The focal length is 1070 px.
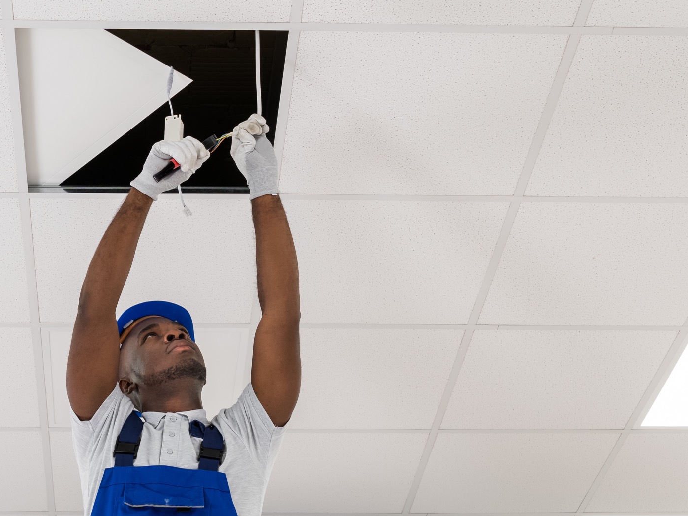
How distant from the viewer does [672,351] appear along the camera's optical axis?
3.00 metres

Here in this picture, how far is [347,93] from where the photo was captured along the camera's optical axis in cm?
211

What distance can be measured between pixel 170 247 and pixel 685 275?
1.24 meters

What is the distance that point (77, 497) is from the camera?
3329 mm

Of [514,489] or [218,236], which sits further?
[514,489]

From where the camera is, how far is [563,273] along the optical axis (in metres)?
2.66

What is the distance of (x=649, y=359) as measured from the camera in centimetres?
302

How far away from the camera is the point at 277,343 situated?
204cm

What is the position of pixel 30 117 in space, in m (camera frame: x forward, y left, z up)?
(2.08, 0.63, 0.28)

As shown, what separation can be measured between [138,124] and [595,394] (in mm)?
1624

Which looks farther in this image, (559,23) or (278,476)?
(278,476)

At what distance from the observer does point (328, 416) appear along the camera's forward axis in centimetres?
310

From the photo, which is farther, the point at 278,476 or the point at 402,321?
the point at 278,476

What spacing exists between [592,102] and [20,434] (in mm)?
1801

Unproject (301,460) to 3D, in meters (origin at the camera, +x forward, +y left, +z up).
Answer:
(3.30, 0.14, -0.62)

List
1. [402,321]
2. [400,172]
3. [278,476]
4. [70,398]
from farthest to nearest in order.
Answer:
[278,476], [402,321], [400,172], [70,398]

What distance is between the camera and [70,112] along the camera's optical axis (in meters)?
2.09

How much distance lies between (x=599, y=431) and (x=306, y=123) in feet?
5.31

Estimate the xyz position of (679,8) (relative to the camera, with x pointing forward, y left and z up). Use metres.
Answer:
(2.07, -0.60, 0.46)

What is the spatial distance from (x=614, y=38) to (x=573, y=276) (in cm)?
73

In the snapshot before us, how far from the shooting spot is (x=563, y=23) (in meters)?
2.06

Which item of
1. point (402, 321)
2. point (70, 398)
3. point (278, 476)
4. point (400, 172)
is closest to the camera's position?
point (70, 398)

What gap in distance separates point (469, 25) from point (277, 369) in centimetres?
73
